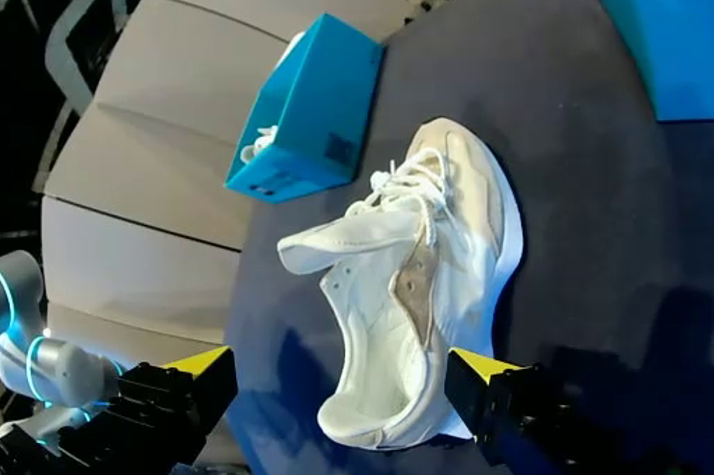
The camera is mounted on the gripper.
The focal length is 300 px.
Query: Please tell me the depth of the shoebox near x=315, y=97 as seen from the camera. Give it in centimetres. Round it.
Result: Approx. 40 centimetres
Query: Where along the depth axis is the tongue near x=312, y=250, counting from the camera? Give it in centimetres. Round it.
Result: Approx. 16 centimetres
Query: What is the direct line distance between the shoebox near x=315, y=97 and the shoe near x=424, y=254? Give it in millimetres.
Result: Approx. 340 millimetres
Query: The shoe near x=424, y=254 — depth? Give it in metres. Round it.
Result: Approx. 0.17 metres
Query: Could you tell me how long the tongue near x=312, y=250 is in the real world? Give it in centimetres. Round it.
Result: Approx. 9 centimetres
